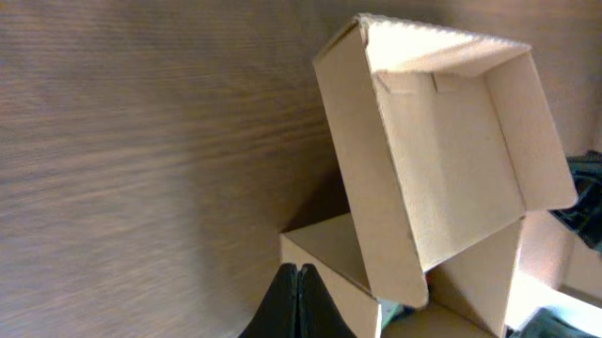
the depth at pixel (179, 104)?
0.178 meters, roughly.
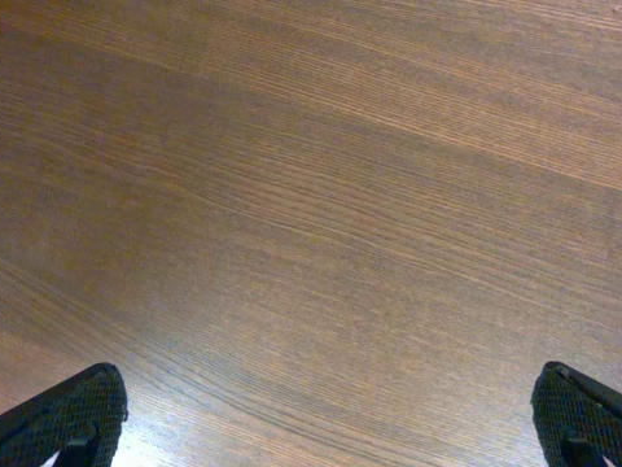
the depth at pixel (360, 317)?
0.346 meters, roughly.
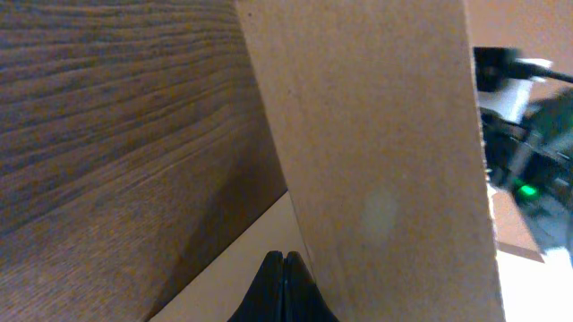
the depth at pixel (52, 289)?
0.088 meters, roughly.
